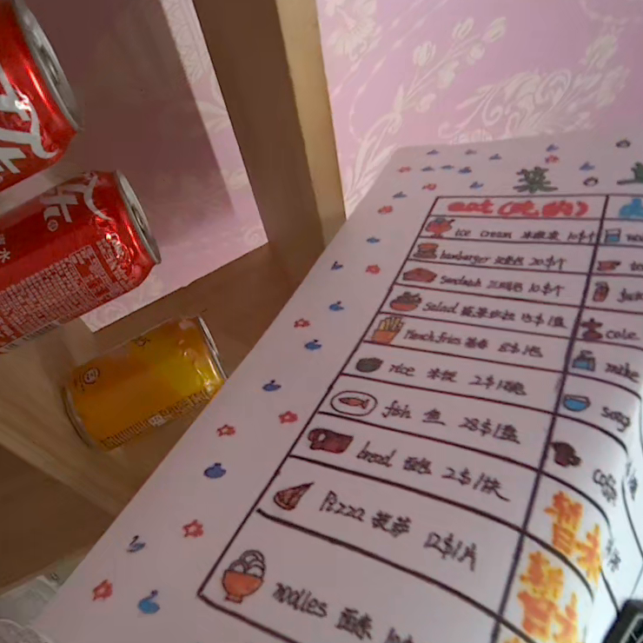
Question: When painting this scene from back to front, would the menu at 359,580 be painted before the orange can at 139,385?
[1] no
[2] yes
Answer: 1

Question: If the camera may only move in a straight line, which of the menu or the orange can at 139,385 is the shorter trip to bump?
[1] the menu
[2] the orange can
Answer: 1

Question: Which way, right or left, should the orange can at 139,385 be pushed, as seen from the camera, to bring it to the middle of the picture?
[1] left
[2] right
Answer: 2

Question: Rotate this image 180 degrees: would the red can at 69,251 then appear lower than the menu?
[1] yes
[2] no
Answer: 1

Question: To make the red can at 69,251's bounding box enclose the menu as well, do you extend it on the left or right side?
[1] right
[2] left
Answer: 1

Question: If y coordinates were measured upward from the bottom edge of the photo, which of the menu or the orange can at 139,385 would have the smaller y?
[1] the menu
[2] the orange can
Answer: 1

